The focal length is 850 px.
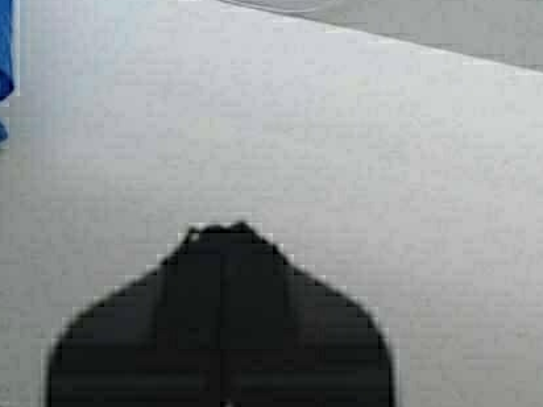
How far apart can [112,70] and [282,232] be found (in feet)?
0.903

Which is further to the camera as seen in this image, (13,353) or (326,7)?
(326,7)

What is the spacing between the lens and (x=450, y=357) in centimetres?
68.3

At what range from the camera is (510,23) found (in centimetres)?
85.6

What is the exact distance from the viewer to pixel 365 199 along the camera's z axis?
79.0 cm

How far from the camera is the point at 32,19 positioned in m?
0.938

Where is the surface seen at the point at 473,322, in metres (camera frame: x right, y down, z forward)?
(0.167, 0.099, 0.707)

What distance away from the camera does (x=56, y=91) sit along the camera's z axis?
86.5cm

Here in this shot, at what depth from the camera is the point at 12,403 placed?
0.639 m

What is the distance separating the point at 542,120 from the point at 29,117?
1.698 feet

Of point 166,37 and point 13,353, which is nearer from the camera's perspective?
point 13,353

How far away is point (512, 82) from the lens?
906mm

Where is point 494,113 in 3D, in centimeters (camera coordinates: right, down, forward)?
(22.9, -9.2, 87.6)

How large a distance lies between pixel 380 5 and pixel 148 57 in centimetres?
25.2

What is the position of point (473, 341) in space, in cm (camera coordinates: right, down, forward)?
(16.4, 11.3, 69.4)

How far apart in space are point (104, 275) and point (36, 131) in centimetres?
18.9

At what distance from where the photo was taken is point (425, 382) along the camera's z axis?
2.189ft

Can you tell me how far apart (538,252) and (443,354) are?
14.7 cm

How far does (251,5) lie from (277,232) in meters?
0.319

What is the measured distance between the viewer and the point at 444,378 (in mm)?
671
